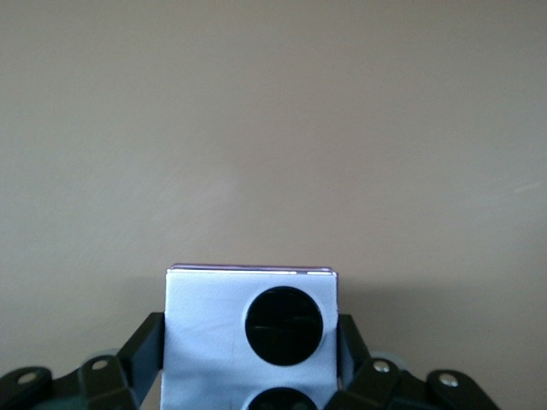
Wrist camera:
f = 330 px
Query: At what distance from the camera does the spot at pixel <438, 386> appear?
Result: 3.8 in
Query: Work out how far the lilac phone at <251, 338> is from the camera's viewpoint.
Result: 5.3 in
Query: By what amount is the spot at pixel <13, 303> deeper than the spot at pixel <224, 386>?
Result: 2.1 in
